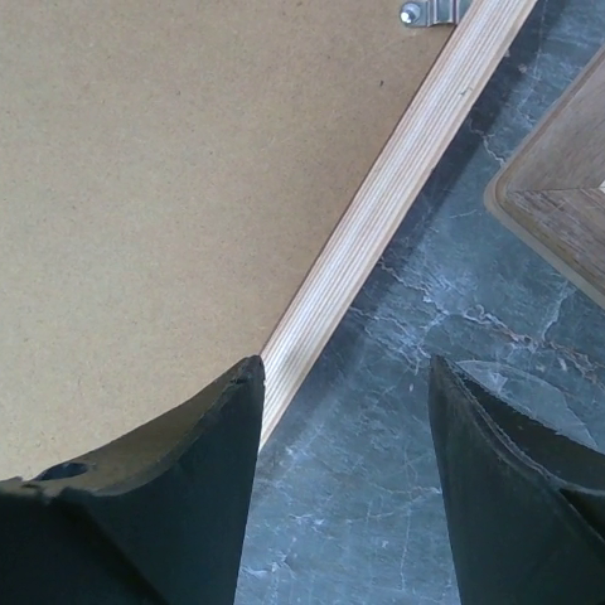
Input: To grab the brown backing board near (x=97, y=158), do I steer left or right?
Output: Left
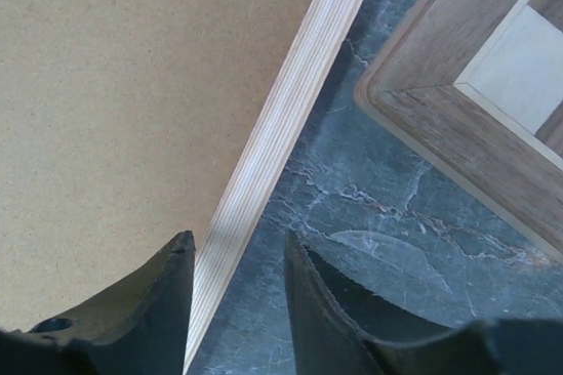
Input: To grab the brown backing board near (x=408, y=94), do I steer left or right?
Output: Right
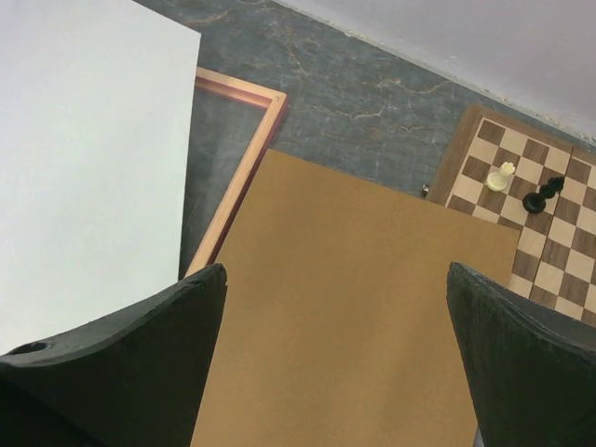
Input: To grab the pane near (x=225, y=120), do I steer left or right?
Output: Left
